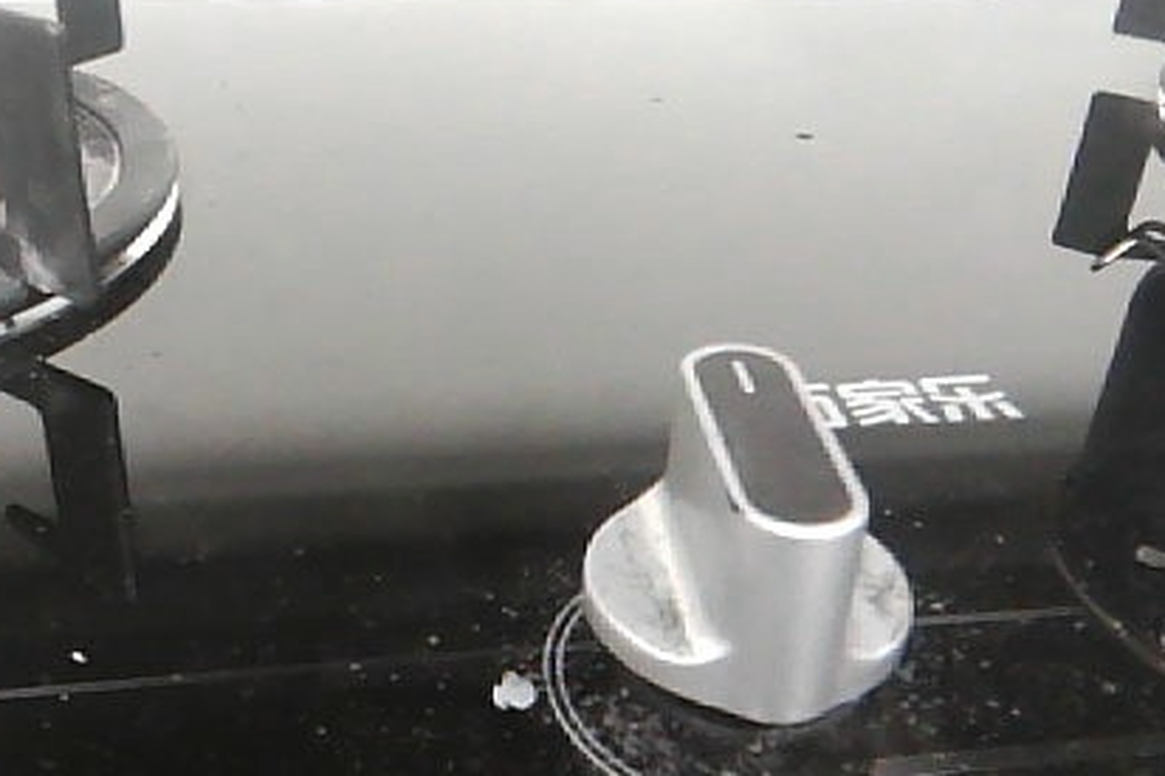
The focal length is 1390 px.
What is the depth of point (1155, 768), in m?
0.18
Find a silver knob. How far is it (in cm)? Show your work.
Position in the image: (746, 551)
Opposite edges: (692, 703), (831, 429)
Size in pixels = √((831 - 692)² + (703 - 429)²) = 307 px
Real size ≈ 3.7 cm
Distance from the camera = focal length · real size / size in pixels = 1390 · 3.7 / 307 = 16.8 cm
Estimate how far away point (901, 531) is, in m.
0.22
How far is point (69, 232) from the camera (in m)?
0.25
